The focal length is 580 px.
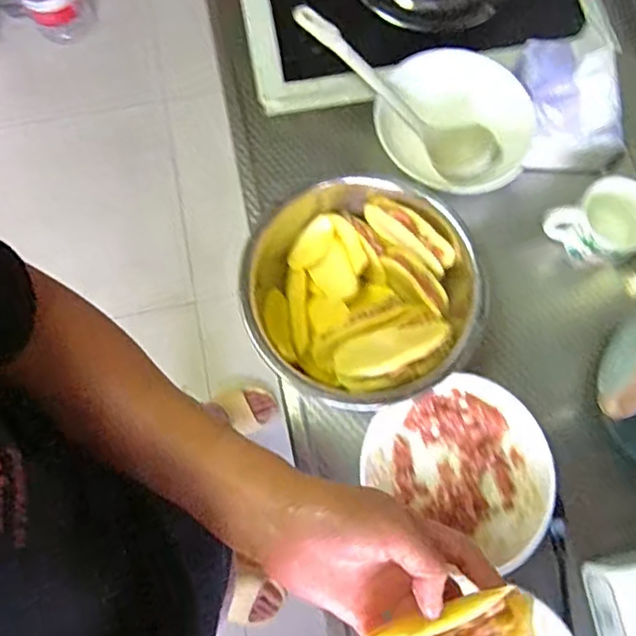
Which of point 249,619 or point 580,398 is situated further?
point 249,619

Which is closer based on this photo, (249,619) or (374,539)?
(374,539)

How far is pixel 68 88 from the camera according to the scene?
169.2 centimetres

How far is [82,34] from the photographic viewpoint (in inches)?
68.57

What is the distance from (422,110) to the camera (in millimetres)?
713

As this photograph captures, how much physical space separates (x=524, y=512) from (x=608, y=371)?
6.40 inches

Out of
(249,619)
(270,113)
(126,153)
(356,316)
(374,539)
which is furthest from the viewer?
(126,153)

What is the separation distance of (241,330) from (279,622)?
68.3 cm

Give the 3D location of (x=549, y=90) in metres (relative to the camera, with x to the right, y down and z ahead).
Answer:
(0.263, -0.259, 0.640)

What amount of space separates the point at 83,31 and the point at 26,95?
0.885 ft

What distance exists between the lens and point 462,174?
0.637m

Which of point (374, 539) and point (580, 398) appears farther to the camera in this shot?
point (580, 398)

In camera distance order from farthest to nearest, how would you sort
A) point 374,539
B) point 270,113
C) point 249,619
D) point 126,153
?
1. point 126,153
2. point 249,619
3. point 270,113
4. point 374,539

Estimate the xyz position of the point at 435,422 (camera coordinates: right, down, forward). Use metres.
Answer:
(0.116, 0.102, 0.579)

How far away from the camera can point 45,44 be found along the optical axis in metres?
1.705

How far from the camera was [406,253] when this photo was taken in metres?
0.604

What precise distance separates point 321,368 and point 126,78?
1.432 m

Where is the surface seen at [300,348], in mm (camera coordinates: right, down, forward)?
(-18, 31, 605)

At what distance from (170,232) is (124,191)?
18.5 centimetres

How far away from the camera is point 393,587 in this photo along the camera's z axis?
1.225 feet

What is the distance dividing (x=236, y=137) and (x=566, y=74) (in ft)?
1.273

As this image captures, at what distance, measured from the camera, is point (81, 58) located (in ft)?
5.736

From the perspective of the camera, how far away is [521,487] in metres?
0.573
